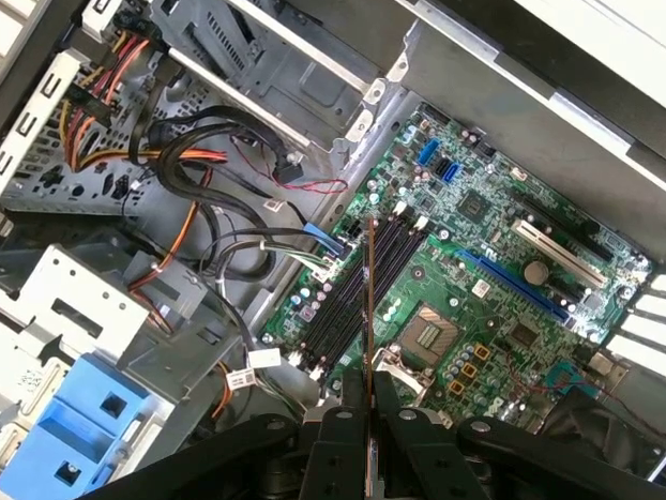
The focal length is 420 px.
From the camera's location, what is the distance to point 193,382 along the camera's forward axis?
0.23 m

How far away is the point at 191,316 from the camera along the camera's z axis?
1.036ft

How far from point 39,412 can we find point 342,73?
23.3 cm

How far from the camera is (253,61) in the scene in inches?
13.63

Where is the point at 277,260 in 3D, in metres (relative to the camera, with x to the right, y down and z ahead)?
(-0.047, 0.009, 0.365)

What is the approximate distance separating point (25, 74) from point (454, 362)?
342 mm

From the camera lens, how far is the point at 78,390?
206 millimetres

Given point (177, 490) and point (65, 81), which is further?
point (65, 81)

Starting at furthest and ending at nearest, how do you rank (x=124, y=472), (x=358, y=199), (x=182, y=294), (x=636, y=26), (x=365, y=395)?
1. (x=358, y=199)
2. (x=182, y=294)
3. (x=124, y=472)
4. (x=636, y=26)
5. (x=365, y=395)

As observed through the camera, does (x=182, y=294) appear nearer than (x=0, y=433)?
No

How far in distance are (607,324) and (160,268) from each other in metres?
0.36

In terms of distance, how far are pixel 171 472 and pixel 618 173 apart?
296 millimetres

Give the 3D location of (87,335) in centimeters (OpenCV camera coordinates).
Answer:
(-12.5, 4.4, 21.4)

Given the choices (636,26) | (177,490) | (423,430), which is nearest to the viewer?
(177,490)

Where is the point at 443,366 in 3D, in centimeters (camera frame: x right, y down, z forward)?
(9.4, 9.9, 35.8)

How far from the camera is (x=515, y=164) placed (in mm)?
349

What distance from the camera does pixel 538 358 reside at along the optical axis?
357 millimetres

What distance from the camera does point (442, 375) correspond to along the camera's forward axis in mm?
358

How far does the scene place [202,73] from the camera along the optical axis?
0.22 m

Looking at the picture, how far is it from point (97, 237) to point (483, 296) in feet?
0.98

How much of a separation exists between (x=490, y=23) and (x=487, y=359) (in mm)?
264

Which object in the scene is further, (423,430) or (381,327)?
(381,327)

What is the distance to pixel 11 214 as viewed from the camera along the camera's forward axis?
211 millimetres
